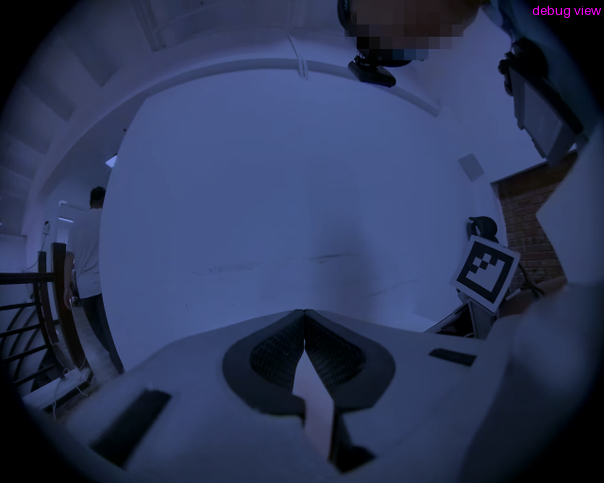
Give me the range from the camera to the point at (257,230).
About 0.424 m
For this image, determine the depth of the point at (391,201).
About 0.520 m
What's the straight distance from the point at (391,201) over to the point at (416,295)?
About 0.417 m
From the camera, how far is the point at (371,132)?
About 0.556 m
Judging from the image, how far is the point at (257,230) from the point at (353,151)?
About 0.498 m
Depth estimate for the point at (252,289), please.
About 0.400 m
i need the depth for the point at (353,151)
About 0.518 m
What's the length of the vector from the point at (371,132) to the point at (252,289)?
About 0.842 m
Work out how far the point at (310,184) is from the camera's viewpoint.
About 0.470 m
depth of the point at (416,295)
About 0.491 m
